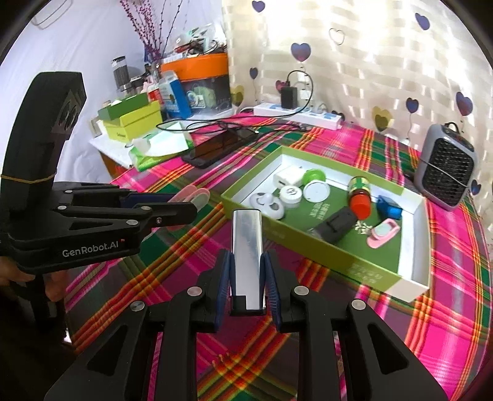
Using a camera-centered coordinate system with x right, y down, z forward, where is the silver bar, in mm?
(2, 54, 101)
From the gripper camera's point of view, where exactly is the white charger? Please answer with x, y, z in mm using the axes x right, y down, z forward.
(63, -41, 247)
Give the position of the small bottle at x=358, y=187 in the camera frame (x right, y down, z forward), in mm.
(141, -24, 205)
